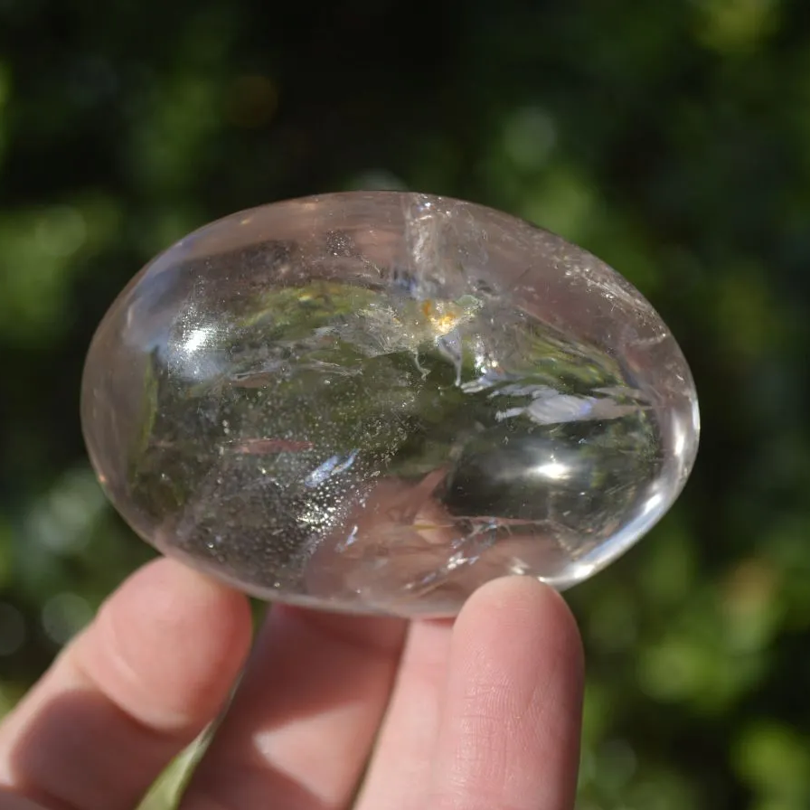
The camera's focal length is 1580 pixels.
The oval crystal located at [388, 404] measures 52 mm across.
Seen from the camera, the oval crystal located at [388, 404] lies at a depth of 196 mm.
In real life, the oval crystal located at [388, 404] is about 77 mm long.
